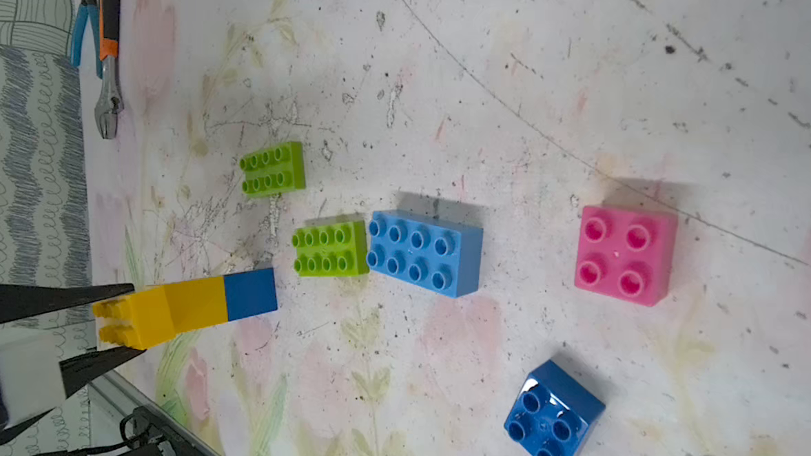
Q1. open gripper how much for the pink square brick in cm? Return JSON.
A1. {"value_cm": 3.4}

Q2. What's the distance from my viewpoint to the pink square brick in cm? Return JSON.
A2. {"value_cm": 17.1}

